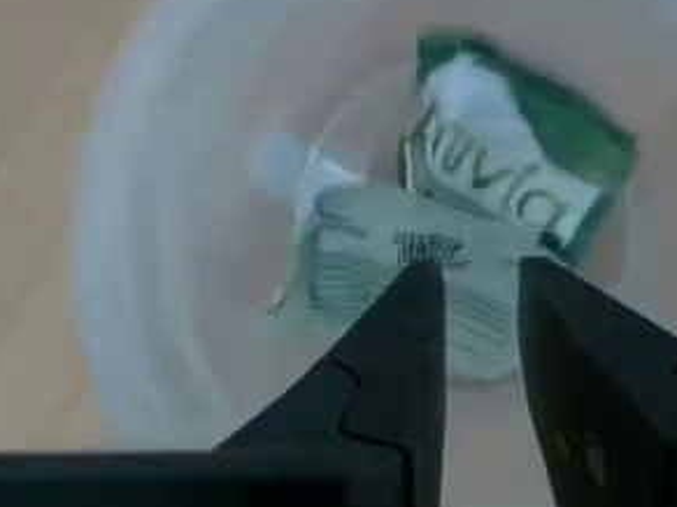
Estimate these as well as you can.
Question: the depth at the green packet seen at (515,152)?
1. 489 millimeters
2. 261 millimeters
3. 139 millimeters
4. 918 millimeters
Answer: 3. 139 millimeters

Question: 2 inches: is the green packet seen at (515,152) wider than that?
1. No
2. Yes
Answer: 1. No

